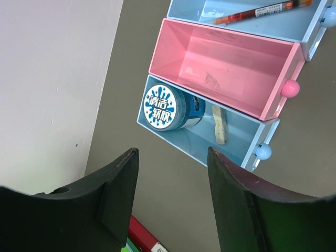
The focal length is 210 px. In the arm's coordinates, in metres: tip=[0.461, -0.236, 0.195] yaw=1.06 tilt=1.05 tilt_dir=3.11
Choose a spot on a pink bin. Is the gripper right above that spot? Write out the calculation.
Pink bin: pixel (226, 69)
Spot straight below the gripper: (249, 140)
Offset right in the image ≈ -0.031 m
Offset up in the image ≈ 0.102 m
Image right, in the arm's axes = (cos(yaw), sin(yaw)) = (cos(1.06), sin(1.06)) = (0.489, 0.872)
Image up, in the arm's axes = (-sin(yaw), cos(yaw)) = (-0.872, 0.489)
Move = offset right * image right + offset up * image up = -0.031 * (0.489, 0.872) + 0.102 * (-0.872, 0.489) = (-0.104, 0.023) m
Goal = tip + move = (0.461, -0.236) + (-0.104, 0.023) = (0.357, -0.213) m
Distance to move = sqrt((-0.104)^2 + 0.023^2) = 0.107 m
Lined up (within 0.02 m)? 0.107 >= 0.02, so no
